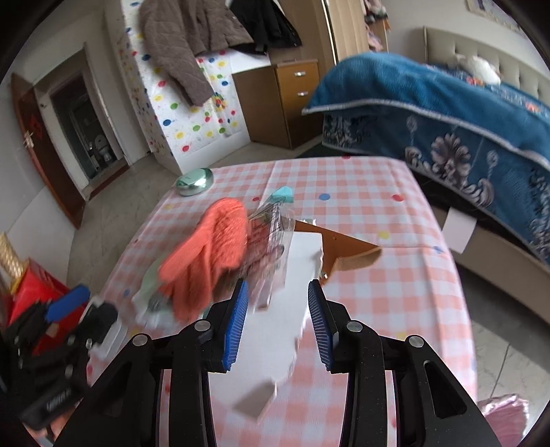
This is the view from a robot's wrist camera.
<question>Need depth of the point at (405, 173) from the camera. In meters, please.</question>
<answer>0.290 meters.</answer>
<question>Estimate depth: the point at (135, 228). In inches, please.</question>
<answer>44.0 inches.</answer>
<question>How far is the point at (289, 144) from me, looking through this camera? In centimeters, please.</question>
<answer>131.2 centimeters.</answer>
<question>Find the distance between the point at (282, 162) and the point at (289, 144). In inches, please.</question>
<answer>42.0 inches.</answer>
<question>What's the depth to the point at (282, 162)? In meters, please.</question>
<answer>0.353 meters.</answer>
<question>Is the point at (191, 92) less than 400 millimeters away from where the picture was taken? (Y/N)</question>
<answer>N.</answer>
